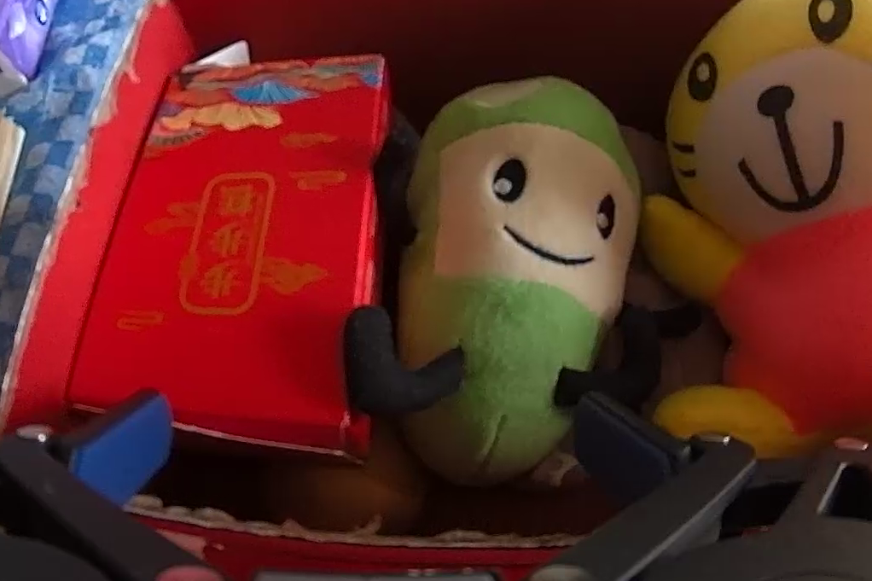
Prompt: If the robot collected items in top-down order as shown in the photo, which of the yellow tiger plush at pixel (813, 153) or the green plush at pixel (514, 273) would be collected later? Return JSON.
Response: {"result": "the green plush"}

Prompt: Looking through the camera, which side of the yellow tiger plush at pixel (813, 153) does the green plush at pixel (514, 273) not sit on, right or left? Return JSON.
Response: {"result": "right"}

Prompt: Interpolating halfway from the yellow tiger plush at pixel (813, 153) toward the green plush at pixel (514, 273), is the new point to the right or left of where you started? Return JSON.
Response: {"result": "left"}

